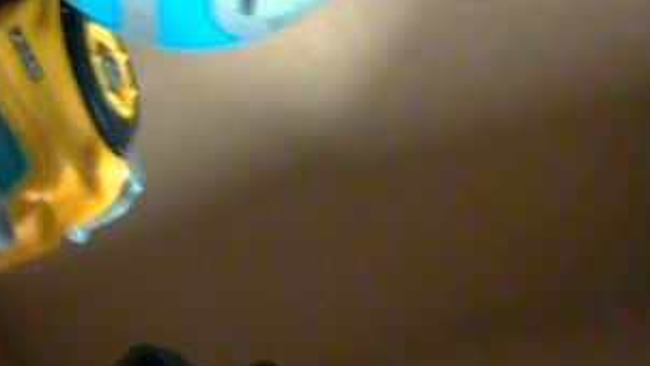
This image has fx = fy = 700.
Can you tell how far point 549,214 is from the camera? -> 185 mm
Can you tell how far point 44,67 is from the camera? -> 111 mm
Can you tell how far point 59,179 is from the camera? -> 113 mm
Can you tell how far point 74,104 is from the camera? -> 116 mm
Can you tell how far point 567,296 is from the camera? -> 196 mm
